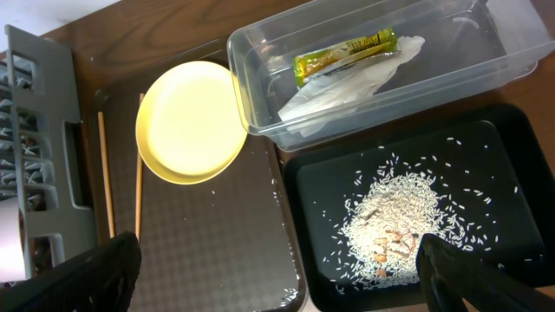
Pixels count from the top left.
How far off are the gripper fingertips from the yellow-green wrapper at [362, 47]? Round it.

Approximately 13 in.

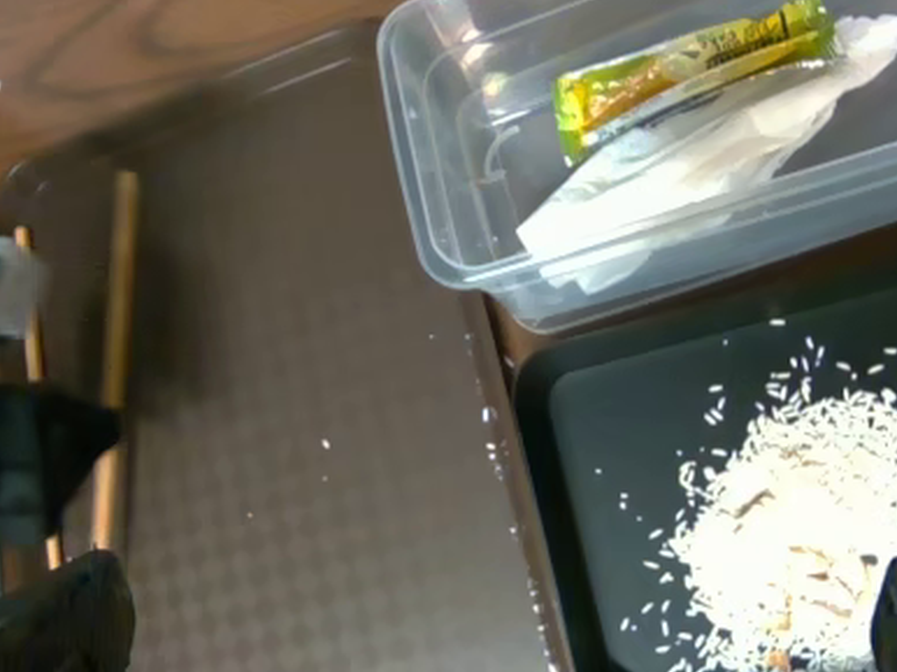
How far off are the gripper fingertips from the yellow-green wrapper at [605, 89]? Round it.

Approximately 13 in.

